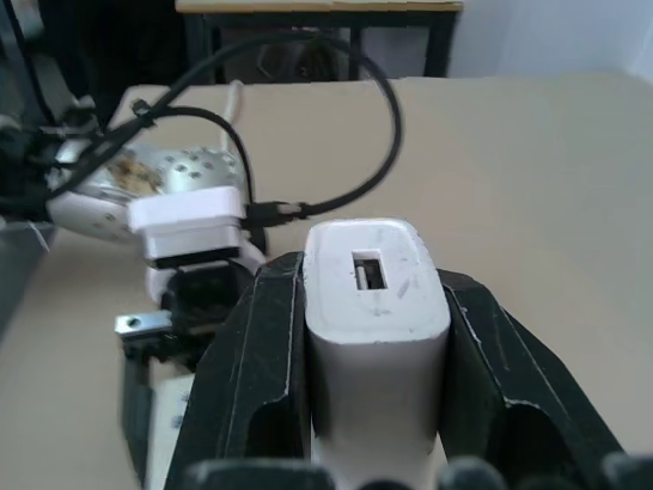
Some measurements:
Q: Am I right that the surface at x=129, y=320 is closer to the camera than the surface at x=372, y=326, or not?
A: No
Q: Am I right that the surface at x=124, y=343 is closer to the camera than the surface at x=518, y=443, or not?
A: No
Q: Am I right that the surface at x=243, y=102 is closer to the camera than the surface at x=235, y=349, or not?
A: No
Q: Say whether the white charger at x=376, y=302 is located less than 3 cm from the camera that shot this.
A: No
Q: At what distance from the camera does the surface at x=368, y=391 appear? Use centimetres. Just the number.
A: 7.4
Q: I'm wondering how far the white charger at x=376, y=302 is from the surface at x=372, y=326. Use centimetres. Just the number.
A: 0.5
